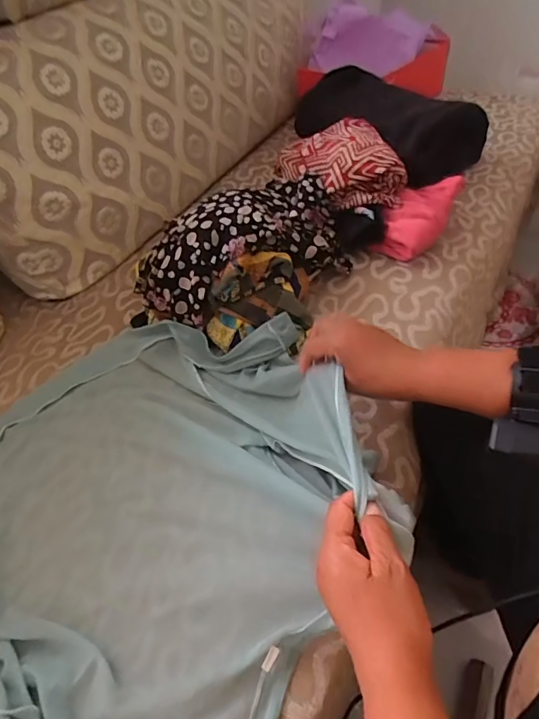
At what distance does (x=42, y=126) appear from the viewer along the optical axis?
0.646 meters

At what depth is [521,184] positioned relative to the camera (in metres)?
0.832

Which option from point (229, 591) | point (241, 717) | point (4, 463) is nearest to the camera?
point (241, 717)

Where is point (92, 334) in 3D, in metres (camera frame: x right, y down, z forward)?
(-0.273, -0.039, 0.694)

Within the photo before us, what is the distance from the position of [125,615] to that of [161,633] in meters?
0.038

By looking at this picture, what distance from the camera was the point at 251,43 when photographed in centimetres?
92.6

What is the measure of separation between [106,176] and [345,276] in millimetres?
412

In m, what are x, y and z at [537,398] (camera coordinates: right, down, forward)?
(0.227, 0.033, 0.381)

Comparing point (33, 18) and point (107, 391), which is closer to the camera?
point (107, 391)

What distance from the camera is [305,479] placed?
0.482 m

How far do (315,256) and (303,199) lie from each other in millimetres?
99

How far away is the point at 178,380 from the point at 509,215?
63.0 centimetres

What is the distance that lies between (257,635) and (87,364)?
16.89 inches

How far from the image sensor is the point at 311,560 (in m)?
0.405

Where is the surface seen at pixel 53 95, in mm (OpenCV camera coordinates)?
(-313, -383, 655)

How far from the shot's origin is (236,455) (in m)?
0.489

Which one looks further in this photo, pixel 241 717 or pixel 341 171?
pixel 341 171

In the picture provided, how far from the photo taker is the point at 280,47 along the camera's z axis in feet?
3.216

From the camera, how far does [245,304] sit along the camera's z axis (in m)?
0.617

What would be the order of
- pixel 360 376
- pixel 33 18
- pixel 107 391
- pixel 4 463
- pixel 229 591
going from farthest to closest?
pixel 33 18
pixel 107 391
pixel 4 463
pixel 360 376
pixel 229 591

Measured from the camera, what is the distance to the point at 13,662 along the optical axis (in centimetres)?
38.6

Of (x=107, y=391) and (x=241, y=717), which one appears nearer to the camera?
(x=241, y=717)

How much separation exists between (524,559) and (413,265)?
1.391ft
